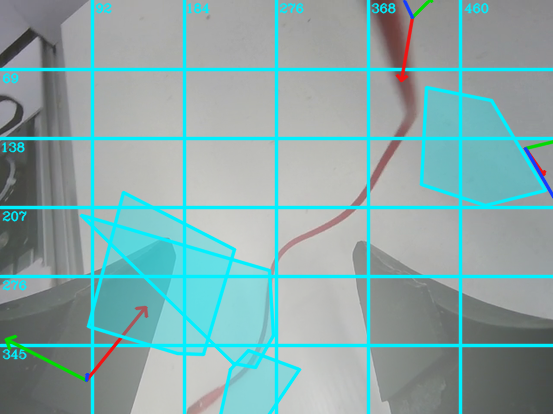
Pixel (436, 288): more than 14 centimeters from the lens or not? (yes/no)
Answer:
No.
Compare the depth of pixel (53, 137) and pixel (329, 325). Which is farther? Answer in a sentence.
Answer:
My answer is pixel (53, 137).
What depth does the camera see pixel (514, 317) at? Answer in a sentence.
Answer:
The camera is 7.1 centimeters from pixel (514, 317).
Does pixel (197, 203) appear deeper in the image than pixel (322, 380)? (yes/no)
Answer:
Yes.
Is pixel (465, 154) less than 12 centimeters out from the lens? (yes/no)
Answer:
No.
